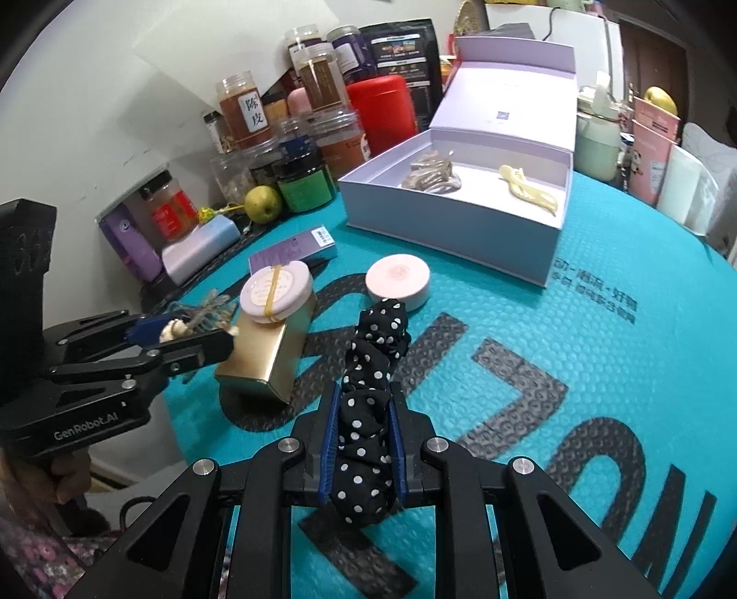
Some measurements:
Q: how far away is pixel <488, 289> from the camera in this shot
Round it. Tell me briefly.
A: Close to 21 centimetres.
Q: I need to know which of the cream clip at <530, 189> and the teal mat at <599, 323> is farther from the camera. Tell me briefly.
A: Farther: the cream clip
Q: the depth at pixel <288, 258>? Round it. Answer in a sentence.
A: I'd say 27 centimetres.
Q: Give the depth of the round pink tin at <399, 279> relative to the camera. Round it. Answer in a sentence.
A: It's about 21 centimetres away.
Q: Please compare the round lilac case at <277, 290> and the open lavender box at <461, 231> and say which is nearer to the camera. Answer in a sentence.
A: Pretty sure it's the round lilac case.
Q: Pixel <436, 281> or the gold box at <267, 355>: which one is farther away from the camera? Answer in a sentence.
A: It would be pixel <436, 281>.
